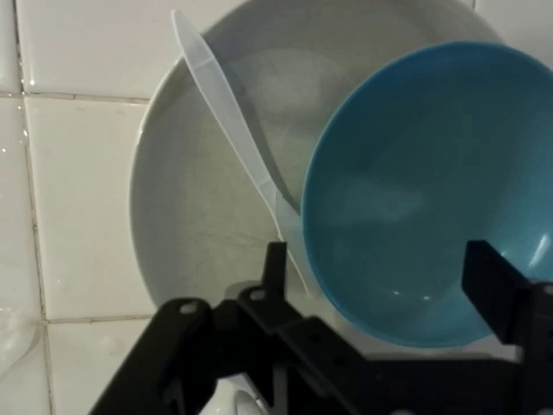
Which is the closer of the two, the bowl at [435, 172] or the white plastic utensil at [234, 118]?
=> The white plastic utensil.
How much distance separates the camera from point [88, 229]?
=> 215 mm.
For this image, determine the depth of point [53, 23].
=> 192 mm.
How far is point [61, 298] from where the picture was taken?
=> 220 mm.
